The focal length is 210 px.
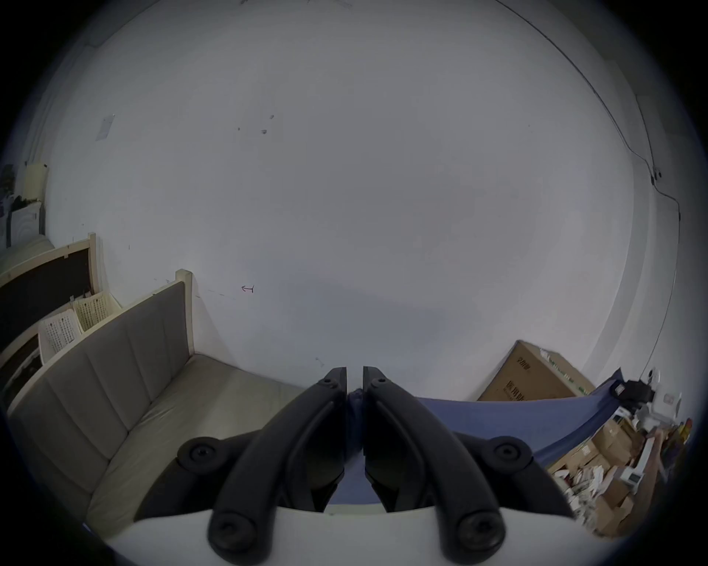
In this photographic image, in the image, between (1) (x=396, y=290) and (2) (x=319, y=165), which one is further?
(1) (x=396, y=290)

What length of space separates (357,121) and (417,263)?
0.500 meters

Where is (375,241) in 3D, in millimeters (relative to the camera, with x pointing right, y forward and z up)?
(67, 647, 132)

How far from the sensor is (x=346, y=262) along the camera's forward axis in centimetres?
66.5

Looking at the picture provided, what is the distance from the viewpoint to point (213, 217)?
23.22 inches

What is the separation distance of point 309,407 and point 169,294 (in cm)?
76.5

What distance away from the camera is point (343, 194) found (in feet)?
1.952

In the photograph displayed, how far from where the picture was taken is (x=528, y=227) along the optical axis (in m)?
0.635

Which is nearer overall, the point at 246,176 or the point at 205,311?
the point at 246,176

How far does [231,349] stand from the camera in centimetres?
75.9

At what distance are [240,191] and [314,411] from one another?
70.3 centimetres

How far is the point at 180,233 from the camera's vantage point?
59.5 cm

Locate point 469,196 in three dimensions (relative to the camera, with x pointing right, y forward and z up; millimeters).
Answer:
(390, 601, 297)

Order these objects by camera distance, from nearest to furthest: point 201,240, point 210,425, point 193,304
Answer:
point 210,425 < point 201,240 < point 193,304

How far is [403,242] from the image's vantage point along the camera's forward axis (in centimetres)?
65.1

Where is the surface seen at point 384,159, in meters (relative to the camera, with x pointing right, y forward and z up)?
(0.093, 0.563, 0.378)

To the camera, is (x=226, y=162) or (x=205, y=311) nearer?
(x=226, y=162)

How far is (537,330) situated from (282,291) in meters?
1.232

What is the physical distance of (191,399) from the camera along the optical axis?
536mm

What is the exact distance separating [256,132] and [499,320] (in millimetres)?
1179

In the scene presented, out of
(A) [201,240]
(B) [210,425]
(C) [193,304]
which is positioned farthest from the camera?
(C) [193,304]

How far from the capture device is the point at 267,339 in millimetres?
748

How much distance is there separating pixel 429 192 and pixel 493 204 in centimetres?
26.0
